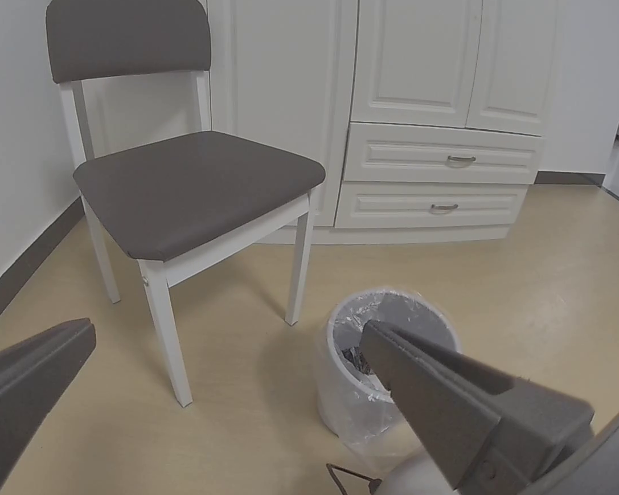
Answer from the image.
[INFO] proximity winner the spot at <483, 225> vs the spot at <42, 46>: the spot at <42, 46>
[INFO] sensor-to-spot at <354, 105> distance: 78.4 centimetres
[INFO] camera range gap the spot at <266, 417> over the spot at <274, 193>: 15.2 centimetres
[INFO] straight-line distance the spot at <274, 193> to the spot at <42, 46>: 97.5 centimetres
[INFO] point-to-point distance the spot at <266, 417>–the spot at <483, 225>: 103.8 centimetres
